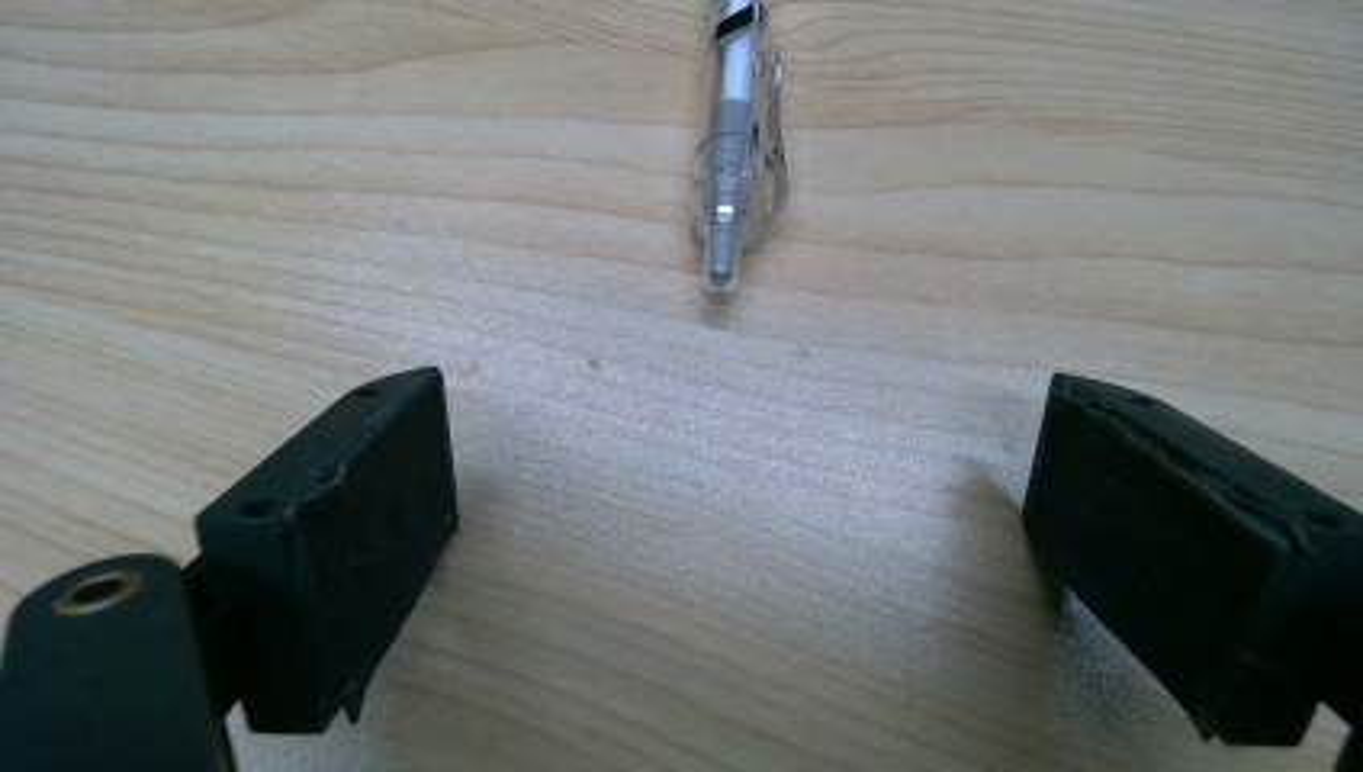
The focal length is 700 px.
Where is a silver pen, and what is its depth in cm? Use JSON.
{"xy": [740, 156], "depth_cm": 11.8}
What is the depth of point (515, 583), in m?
0.096
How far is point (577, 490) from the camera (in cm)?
10.2
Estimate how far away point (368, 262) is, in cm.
12.0
